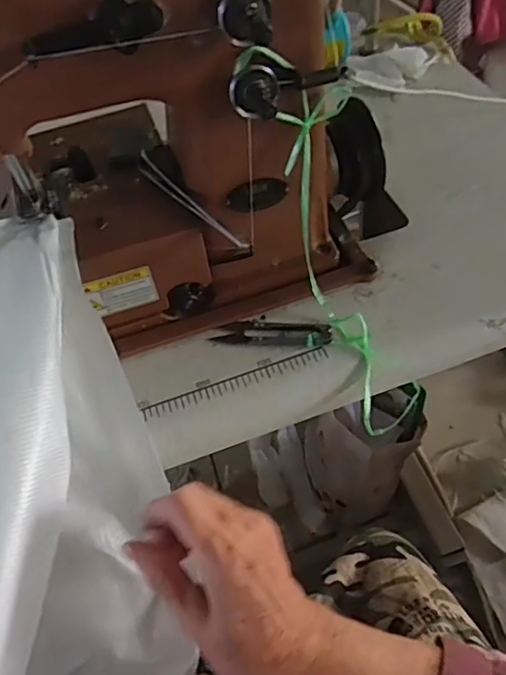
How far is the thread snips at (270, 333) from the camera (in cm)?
47.3
